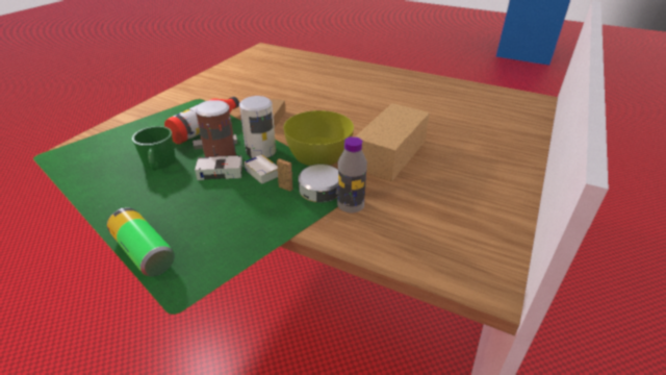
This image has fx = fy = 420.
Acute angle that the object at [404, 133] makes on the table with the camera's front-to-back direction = 31°
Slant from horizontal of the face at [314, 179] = 0°
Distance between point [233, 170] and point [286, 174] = 120 mm
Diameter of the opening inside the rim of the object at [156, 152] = 72 mm
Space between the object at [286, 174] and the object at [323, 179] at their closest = 13 mm
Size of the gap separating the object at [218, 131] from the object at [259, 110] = 21 mm
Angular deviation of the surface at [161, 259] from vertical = 0°
